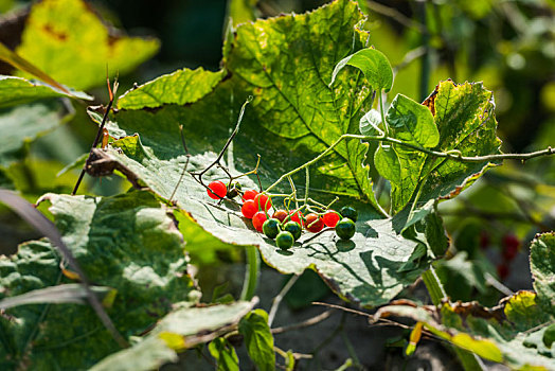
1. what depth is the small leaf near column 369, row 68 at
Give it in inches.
approximately 16.2 inches
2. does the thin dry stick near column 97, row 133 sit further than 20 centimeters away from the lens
yes
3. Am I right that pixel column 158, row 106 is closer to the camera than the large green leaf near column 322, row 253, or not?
no
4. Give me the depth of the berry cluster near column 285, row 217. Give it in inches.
approximately 17.1 inches
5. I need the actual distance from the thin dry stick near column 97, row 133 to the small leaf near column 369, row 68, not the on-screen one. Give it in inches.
approximately 5.4 inches
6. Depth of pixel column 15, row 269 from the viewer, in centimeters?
approximately 38.1 centimeters
